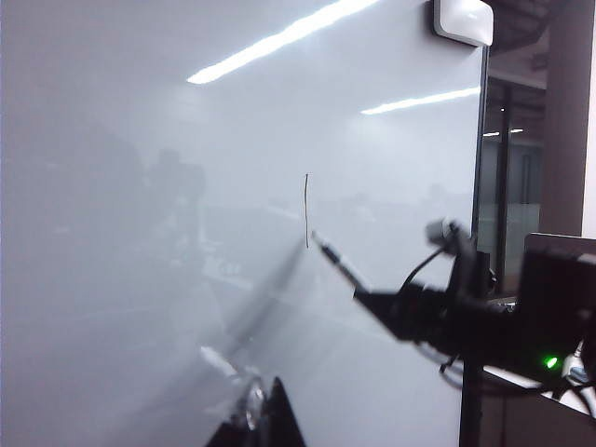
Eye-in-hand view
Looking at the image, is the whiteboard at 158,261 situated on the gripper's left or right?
From what I can see, left.
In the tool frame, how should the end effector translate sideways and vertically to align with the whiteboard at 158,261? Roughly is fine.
Move the gripper 6 in to the left and 7 in down.
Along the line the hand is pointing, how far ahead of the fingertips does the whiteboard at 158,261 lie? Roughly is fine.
About 12 in, forward only.
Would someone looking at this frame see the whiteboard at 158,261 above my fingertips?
Yes.
